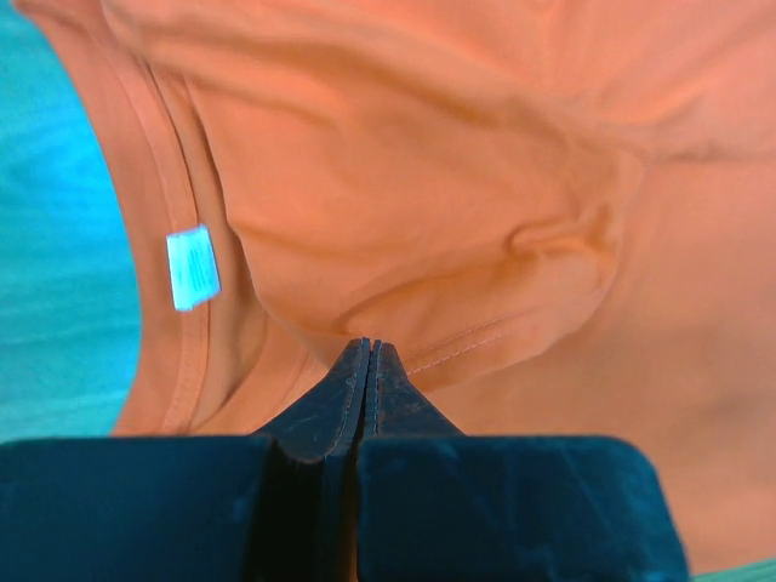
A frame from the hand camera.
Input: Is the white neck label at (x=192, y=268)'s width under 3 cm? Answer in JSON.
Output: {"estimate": true}
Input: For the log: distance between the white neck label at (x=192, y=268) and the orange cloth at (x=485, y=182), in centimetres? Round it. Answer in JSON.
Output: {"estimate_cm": 13}
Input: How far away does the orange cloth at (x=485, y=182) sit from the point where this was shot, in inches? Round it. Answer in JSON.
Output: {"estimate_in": 8}
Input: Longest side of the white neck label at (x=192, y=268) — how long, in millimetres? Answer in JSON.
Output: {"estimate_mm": 29}
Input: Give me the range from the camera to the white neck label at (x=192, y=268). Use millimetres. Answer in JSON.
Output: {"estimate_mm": 180}
